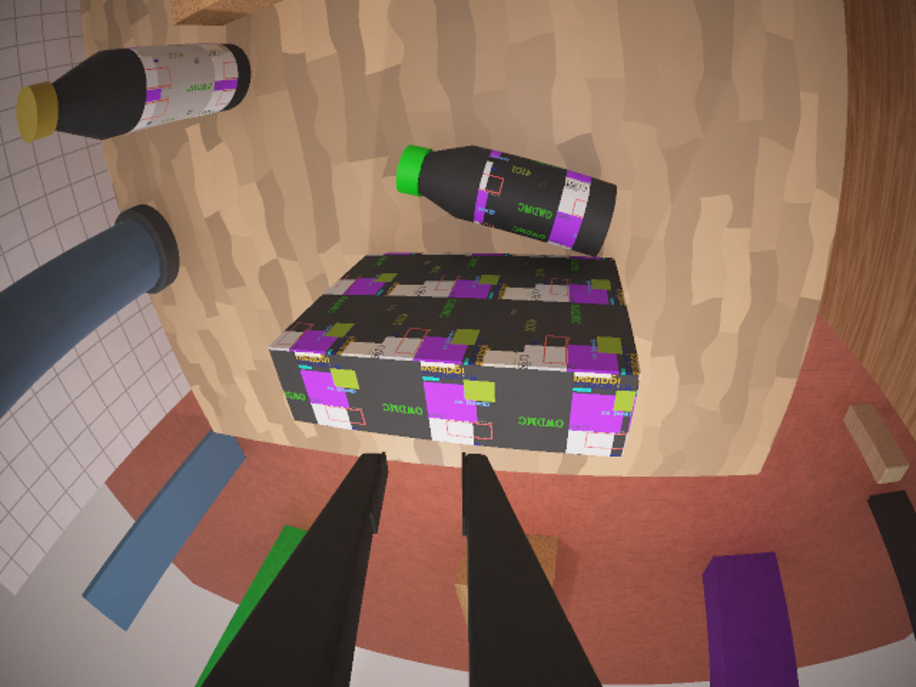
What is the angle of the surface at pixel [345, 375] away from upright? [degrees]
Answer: 90
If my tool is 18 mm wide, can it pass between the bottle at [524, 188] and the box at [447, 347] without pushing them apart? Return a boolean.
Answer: False
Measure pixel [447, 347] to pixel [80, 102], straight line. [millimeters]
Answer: 228
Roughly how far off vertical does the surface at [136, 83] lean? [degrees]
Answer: 0
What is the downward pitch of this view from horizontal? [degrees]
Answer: 55
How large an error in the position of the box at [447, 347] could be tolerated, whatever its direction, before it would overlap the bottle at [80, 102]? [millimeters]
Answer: 154
